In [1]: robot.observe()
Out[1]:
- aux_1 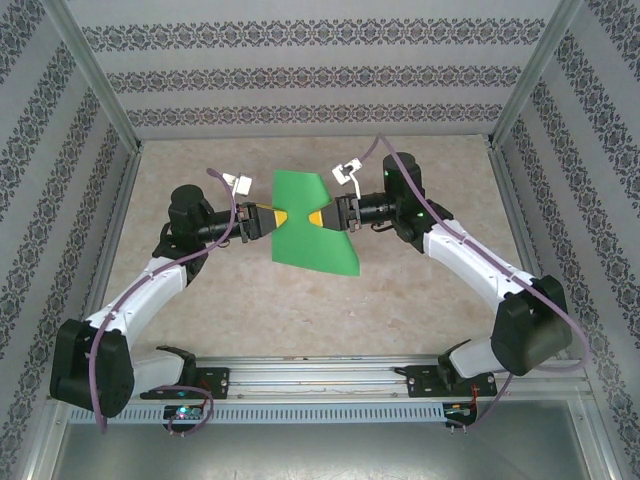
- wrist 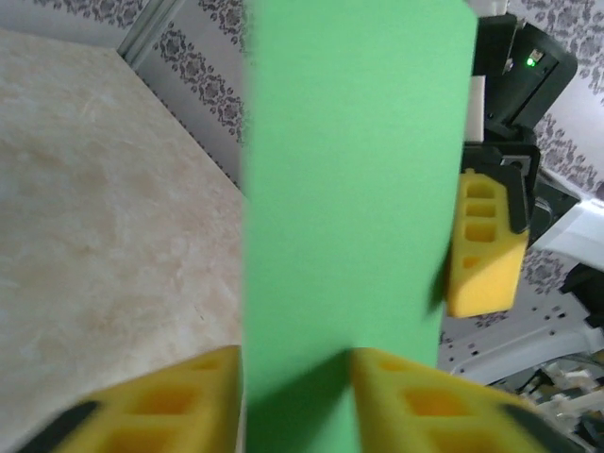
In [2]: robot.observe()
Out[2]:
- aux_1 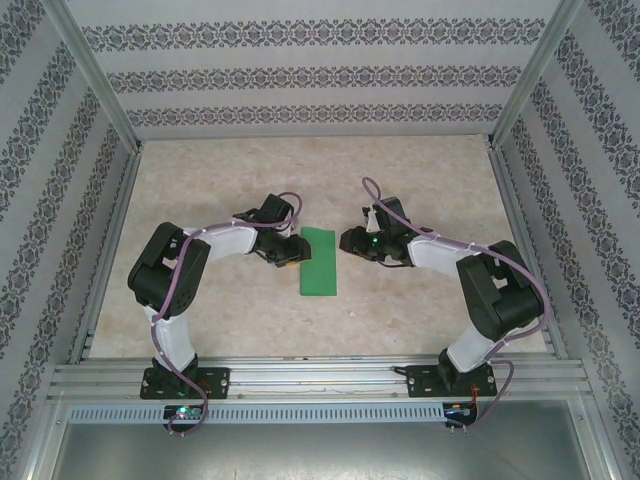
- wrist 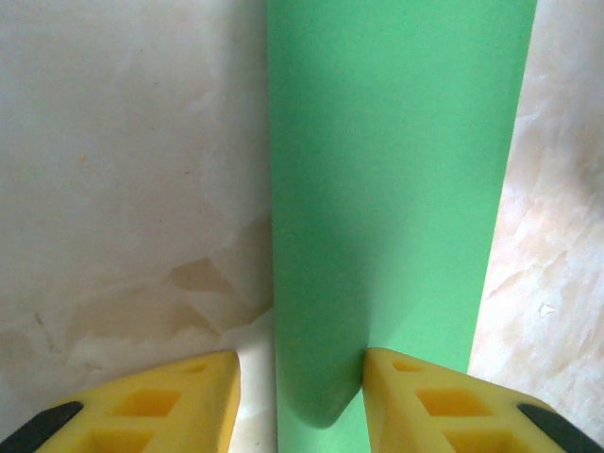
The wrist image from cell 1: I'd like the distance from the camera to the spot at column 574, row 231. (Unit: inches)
11.7

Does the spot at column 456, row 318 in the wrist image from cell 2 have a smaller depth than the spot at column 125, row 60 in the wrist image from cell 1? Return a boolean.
True

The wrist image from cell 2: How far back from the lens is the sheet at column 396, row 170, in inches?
3.6

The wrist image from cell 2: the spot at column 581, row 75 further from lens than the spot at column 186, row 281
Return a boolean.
True

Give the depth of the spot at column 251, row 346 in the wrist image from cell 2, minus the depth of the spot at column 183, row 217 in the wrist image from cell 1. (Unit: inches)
-18.4

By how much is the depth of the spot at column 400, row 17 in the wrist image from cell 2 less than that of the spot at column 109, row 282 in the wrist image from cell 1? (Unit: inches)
12.3

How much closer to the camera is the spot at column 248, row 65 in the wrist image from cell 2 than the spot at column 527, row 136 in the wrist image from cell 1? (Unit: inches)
6.8

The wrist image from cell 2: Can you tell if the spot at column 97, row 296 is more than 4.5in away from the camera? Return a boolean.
False

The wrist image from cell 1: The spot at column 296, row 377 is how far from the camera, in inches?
3.6

